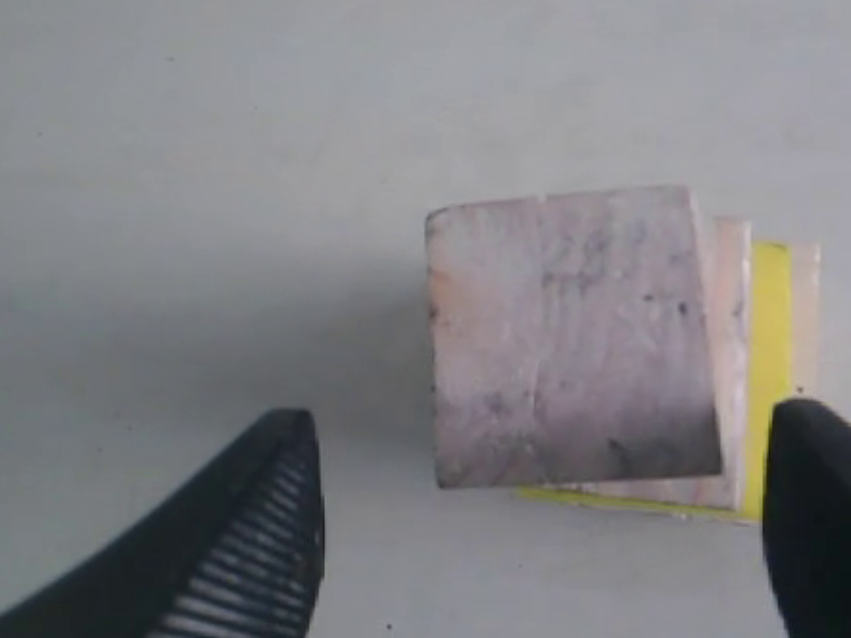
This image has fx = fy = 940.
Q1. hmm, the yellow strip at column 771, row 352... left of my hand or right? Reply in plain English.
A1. Right, judging by the image.

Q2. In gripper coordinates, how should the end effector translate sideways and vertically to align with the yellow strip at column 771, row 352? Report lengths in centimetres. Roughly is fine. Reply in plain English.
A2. Shift 5cm to the right and 3cm down.

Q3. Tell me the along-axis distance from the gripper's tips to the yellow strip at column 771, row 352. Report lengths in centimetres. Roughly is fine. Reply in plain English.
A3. Approx. 9cm.

